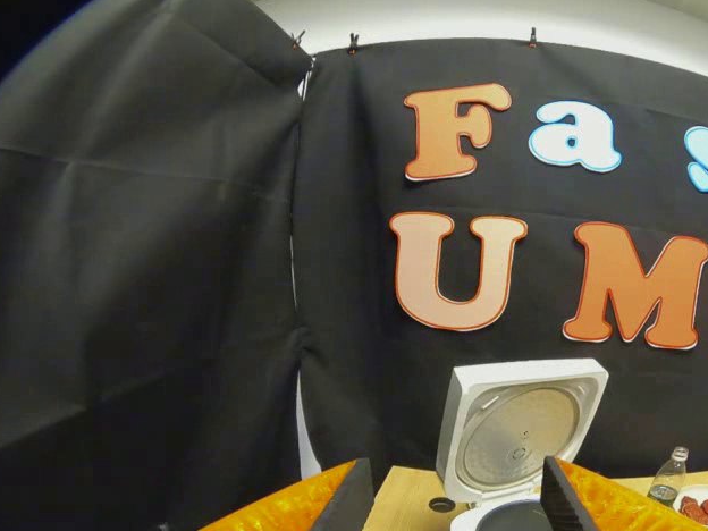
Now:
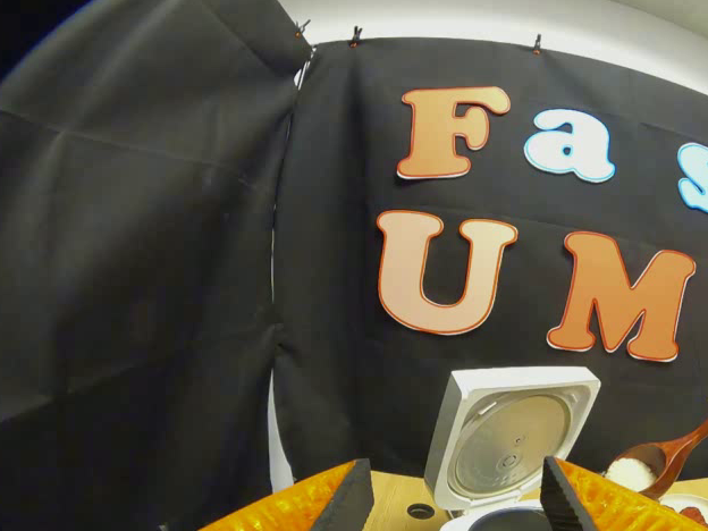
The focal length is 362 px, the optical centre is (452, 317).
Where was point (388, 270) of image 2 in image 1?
[404, 271]
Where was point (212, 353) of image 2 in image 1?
[238, 358]
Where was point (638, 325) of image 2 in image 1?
[655, 313]
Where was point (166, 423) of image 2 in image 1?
[195, 426]
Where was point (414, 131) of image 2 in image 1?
[419, 133]
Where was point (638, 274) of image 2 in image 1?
[651, 262]
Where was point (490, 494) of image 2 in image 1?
[503, 486]
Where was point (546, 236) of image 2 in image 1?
[556, 229]
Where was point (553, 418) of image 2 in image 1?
[561, 410]
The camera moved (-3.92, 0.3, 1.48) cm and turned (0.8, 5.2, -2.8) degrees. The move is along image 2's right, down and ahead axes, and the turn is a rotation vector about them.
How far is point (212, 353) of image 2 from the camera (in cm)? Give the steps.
Same point in image 1: (238, 358)
Lens distortion: too large to triangulate
Depth by eye ≈ 65.6 cm
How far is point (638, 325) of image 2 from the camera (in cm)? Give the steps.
Same point in image 1: (655, 313)
Lens distortion: too large to triangulate
Depth by eye ≈ 81.2 cm
